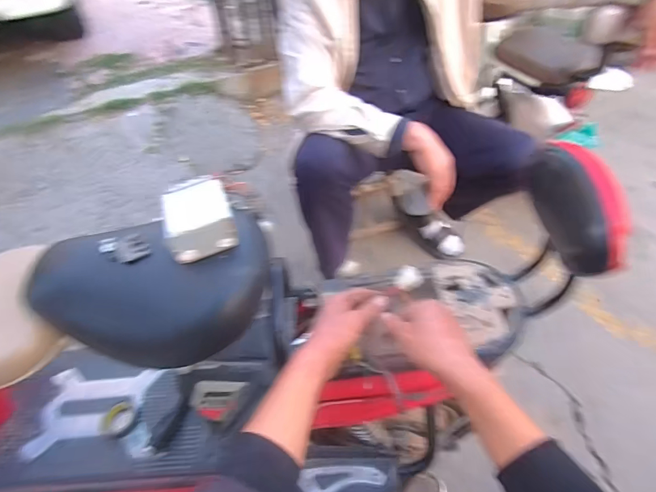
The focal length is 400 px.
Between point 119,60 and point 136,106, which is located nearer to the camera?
point 136,106

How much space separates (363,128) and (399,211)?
61.8 centimetres

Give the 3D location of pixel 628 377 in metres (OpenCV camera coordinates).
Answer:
(0.814, 0.356, 1.105)

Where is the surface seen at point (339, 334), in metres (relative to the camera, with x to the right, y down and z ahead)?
(0.013, 0.108, 0.486)

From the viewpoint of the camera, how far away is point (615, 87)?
6.460ft

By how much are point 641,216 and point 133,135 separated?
2092 mm

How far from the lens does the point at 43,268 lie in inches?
17.87

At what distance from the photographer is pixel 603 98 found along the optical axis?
196.4cm

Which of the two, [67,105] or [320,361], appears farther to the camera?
[67,105]

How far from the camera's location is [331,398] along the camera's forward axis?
50.3 centimetres

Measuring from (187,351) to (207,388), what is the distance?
0.167m

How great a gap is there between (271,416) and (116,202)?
1.425 metres

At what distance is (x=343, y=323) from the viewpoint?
49.7 centimetres

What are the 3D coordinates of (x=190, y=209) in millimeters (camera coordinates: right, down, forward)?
(-158, -42, 453)

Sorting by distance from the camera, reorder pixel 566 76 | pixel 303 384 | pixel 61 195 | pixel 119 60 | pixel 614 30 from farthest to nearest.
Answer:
1. pixel 119 60
2. pixel 61 195
3. pixel 566 76
4. pixel 614 30
5. pixel 303 384

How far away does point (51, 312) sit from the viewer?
45.7 centimetres

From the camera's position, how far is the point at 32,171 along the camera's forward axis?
1.498 m

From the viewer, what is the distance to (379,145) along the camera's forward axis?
2.923 feet

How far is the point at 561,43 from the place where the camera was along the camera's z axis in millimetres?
1072

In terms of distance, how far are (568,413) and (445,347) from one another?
776mm

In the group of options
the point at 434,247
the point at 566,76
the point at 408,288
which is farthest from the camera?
the point at 434,247

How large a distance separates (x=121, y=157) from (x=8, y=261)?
4.261ft

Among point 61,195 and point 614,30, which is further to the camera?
point 61,195
